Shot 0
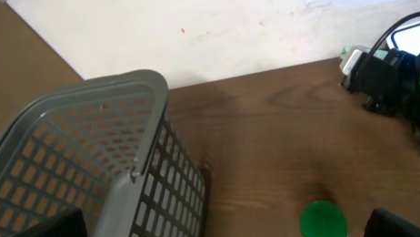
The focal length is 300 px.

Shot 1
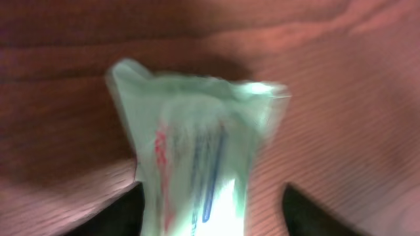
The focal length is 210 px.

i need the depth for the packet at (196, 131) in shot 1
11.6 cm.

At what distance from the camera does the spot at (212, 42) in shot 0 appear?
69.0 cm.

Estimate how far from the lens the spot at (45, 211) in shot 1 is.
9.9 cm.

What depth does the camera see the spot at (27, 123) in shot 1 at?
9.3 cm.

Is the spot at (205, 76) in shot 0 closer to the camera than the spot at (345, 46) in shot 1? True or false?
False.

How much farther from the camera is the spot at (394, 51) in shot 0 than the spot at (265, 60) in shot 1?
28.7 cm.

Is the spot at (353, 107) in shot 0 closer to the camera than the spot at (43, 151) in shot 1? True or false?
False.

